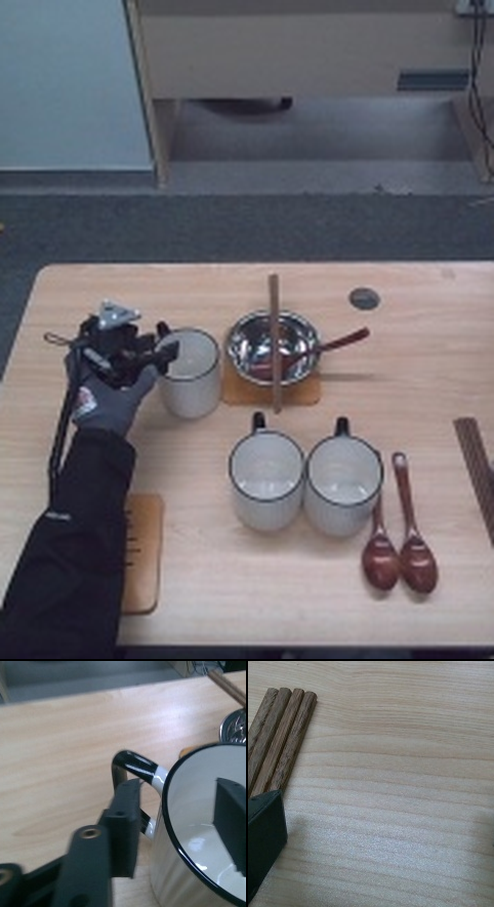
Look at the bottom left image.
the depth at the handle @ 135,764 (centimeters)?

Close to 11.9 cm.

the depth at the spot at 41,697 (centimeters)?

Close to 135.5 cm.

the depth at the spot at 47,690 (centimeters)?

Close to 140.5 cm.

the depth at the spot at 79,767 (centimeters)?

Close to 23.5 cm.

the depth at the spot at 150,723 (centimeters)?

Close to 28.0 cm.

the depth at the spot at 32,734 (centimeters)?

Close to 26.5 cm.

